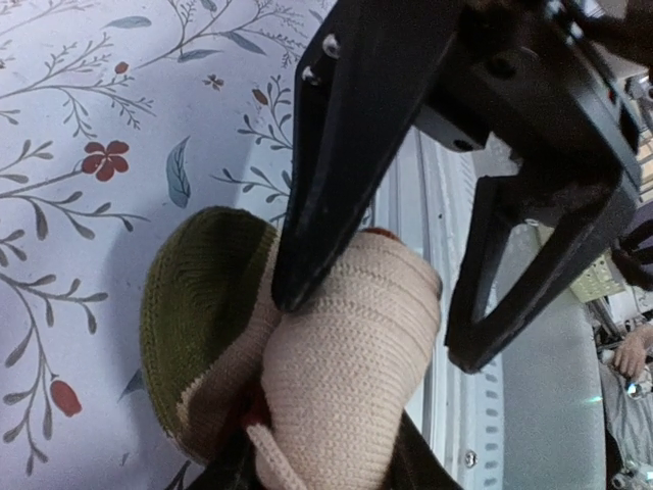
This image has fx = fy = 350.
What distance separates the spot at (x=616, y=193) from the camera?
It's about 7.3 centimeters away.

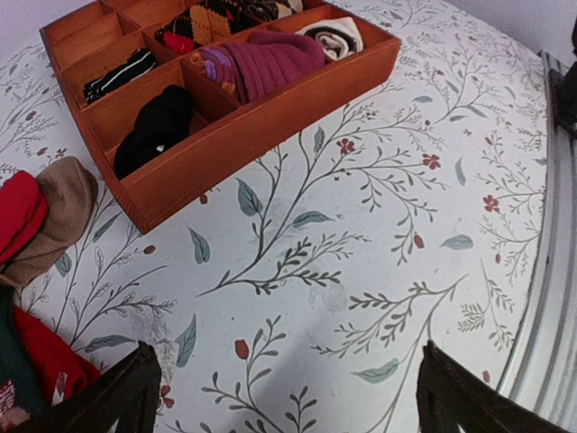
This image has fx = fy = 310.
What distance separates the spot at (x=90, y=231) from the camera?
It's about 18.5 centimeters away.

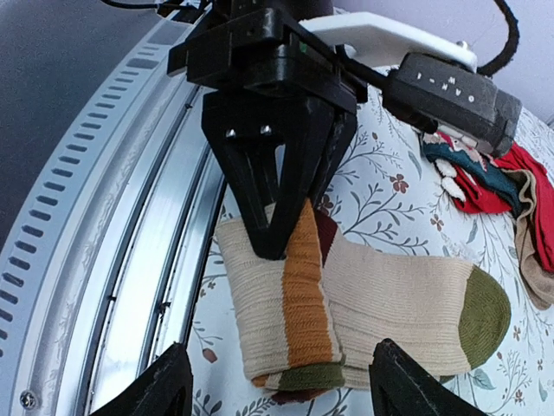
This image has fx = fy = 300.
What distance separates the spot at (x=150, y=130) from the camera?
It's about 19.5 centimeters away.

